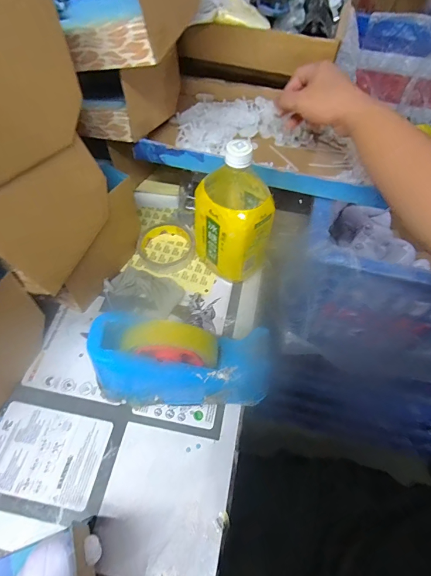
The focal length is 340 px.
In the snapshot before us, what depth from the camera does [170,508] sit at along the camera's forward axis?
14.11 inches

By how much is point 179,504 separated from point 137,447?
2.92 inches

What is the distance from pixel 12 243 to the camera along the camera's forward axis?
0.34m

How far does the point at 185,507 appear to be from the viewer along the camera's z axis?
35.9 centimetres

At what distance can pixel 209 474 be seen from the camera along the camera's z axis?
0.38 metres

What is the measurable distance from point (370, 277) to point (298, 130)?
0.26 m

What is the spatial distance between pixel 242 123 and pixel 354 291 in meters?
0.31

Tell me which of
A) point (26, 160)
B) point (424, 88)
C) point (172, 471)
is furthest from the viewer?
point (424, 88)

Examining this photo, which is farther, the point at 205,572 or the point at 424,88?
the point at 424,88

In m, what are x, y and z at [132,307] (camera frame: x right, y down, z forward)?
(-0.117, 0.028, 0.483)

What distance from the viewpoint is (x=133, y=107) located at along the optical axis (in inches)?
17.30

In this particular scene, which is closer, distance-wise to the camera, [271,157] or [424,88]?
[271,157]

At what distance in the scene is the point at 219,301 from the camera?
0.50 meters

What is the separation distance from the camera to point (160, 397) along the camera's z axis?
397mm

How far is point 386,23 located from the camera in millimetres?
863

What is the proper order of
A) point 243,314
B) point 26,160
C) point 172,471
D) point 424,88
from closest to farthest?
point 26,160 → point 172,471 → point 243,314 → point 424,88

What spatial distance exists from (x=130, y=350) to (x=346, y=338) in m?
0.40

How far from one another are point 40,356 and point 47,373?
1.06 inches

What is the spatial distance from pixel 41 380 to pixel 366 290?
43.8 cm

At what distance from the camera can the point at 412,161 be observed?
34.9cm

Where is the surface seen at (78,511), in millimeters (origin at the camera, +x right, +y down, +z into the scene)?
(-141, 230, 354)

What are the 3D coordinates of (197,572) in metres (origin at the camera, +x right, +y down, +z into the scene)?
(-0.017, 0.276, 0.333)
